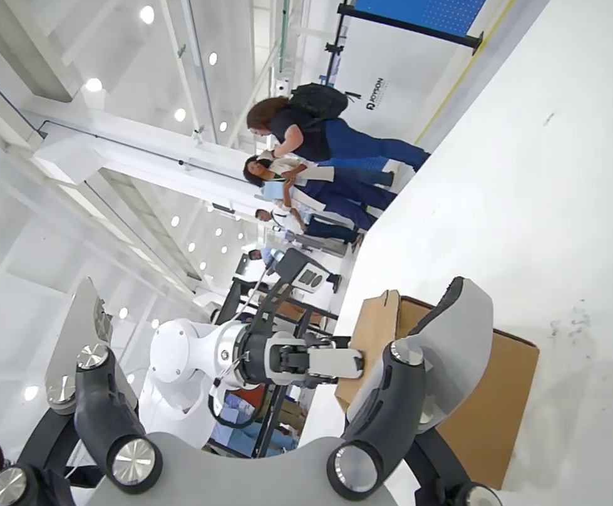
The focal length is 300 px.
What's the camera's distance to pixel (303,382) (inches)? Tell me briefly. Roughly 11.0 inches from the viewpoint.
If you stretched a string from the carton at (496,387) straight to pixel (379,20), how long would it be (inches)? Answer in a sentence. My estimate is 124.6 inches.
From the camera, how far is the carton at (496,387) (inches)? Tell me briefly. Roughly 7.0 inches.
